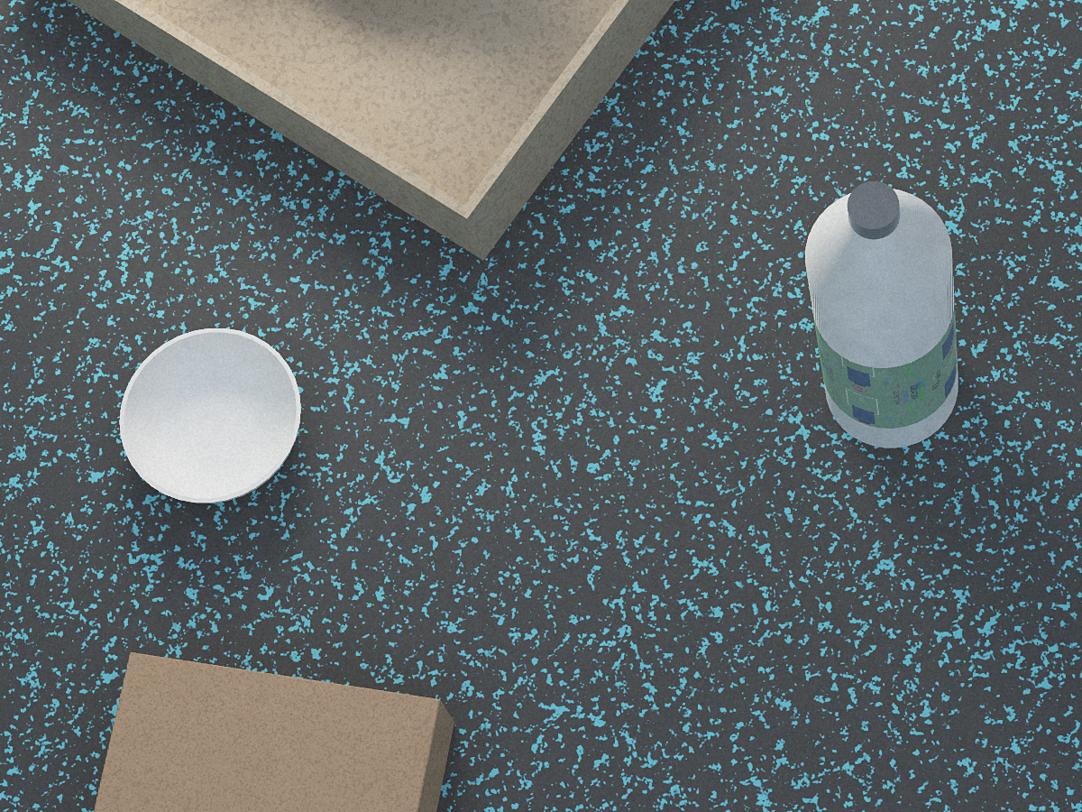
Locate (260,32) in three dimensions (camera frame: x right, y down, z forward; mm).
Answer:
(-198, -263, 2433)

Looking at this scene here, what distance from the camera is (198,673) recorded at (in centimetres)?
222.1

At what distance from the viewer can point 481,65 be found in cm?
240.2

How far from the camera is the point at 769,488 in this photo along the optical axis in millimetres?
2276

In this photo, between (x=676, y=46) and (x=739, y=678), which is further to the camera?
(x=676, y=46)

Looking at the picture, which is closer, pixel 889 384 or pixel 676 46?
pixel 889 384

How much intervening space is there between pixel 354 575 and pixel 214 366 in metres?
0.18

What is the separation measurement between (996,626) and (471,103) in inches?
20.42

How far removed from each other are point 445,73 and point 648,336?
24.5 cm

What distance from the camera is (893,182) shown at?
7.665 ft

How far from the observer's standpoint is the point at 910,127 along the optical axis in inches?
92.43

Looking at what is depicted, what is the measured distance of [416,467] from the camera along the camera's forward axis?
2313mm

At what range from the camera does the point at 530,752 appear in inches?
88.11

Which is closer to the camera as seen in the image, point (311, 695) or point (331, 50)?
point (311, 695)

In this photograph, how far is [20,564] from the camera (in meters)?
2.33

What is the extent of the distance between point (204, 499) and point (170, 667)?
0.12 meters

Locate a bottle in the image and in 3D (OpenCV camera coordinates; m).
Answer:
(884, 315), at (0.204, -0.054, 2.052)

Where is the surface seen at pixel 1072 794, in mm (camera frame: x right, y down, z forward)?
(336, 245, 2183)
